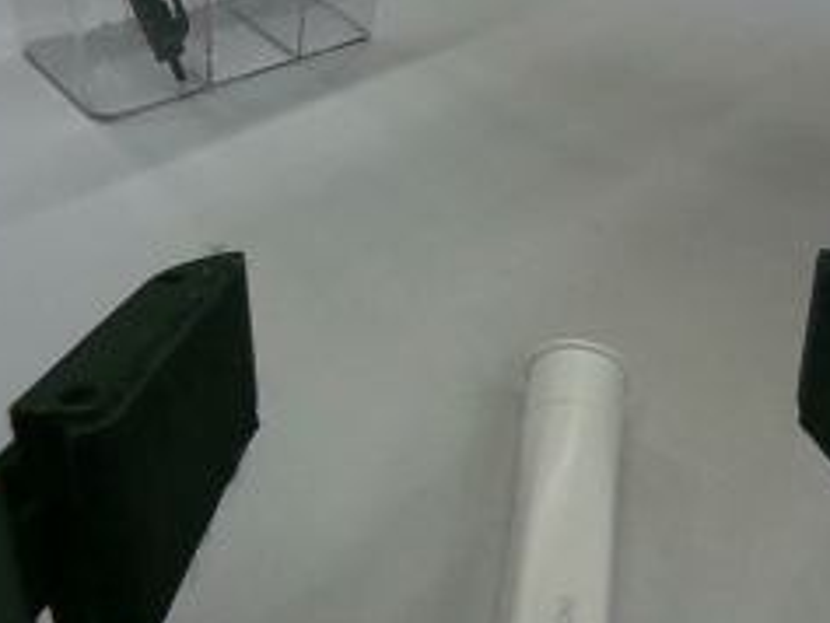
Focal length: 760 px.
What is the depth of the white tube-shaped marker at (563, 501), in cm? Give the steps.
Physical size ≈ 2.1 cm
Opposite edges: (517, 498), (615, 505)
Size in pixels = √((615 − 517)² + (505 − 498)²) = 98 px
Distance from the camera = focal length × physical size / size in pixels = 760 × 2.1 / 98 = 16.3 cm
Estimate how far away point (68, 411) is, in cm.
6.3
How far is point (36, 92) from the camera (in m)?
0.259
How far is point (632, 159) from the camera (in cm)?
30.2
